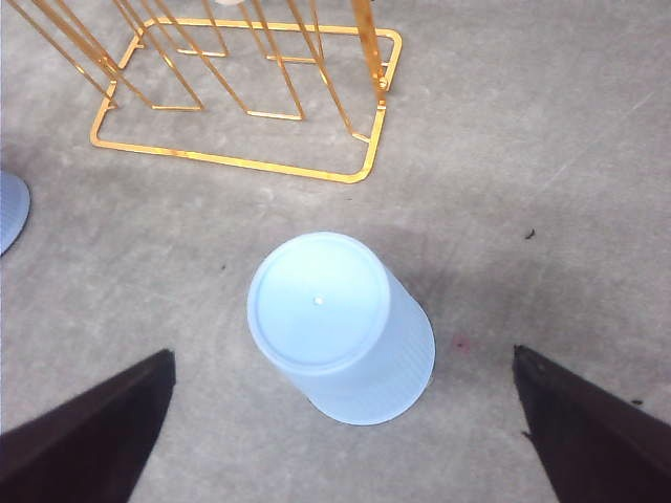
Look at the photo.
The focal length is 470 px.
Operator: Distance of the point at 393,402 from the lens? Use cm. Reply in plain English.
Robot: Estimated at 24.2 centimetres.
Operator: Pick the farther one: the point at 521,433 or the point at 144,49. Reply in plain English.
Robot: The point at 144,49 is farther.
Operator: Estimate depth: the point at 230,366. Use cm. Reply in plain English.
Robot: That's 28.9 centimetres.
Operator: How much distance lies between the point at 393,402 and the point at 230,366, point to point? Use cm. Reply in plain English.
Robot: Around 10.6 centimetres.
Operator: I'd like to know which is nearer the camera: the point at 76,170 or the point at 233,432. Reply in plain English.
Robot: The point at 233,432 is nearer.
Operator: I'd like the distance from the camera to the point at 16,109. Use cm. Reply in plain English.
Robot: I'd say 40.7 centimetres.
Operator: So how far is the point at 76,170 from the point at 144,49? Use cm. Reply in plain English.
Robot: Straight line: 11.8 centimetres.
